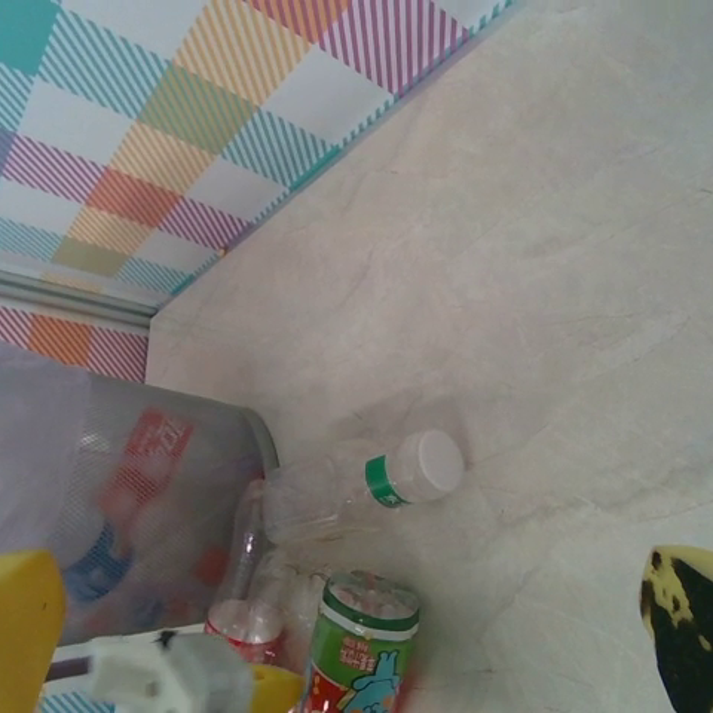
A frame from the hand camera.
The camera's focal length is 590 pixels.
Operator: Which way is the red label at <155, 452> from the fingertips, left or right, and how far?
Robot: left: 15.4 centimetres
Operator: Along the approach direction, how far must the gripper still advance to reach the red label at <155, 452>?
Robot: 32.4 centimetres
